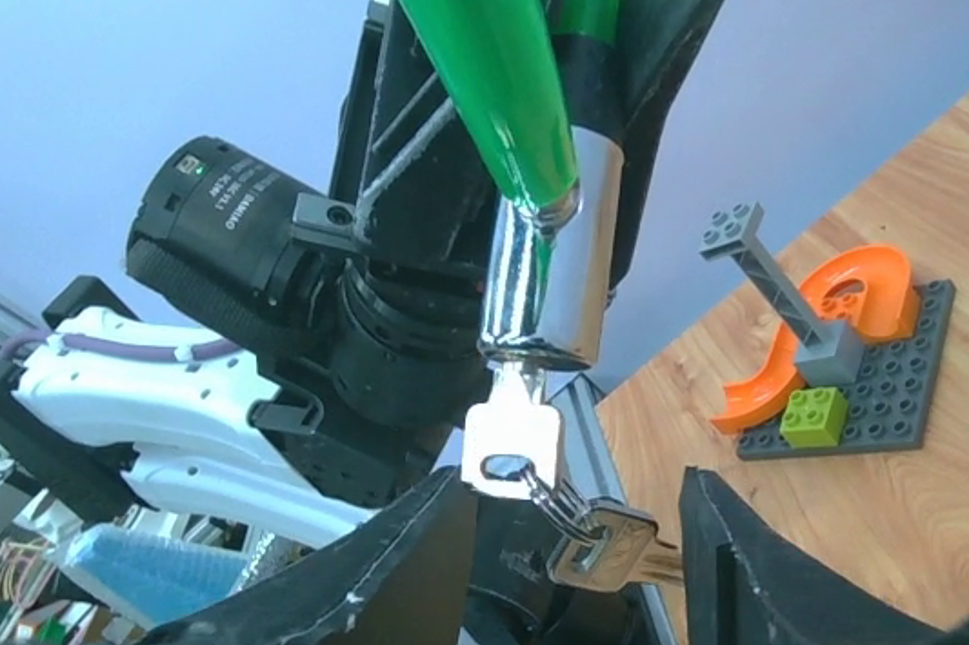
Q1. If the jaws kept going straight ahead, would they pass within 1 inch of the silver cylinder?
A1. No

Q2. Is the silver cylinder still farther away than 1.1 inches along the line the tool tip is pointing?
A2. No

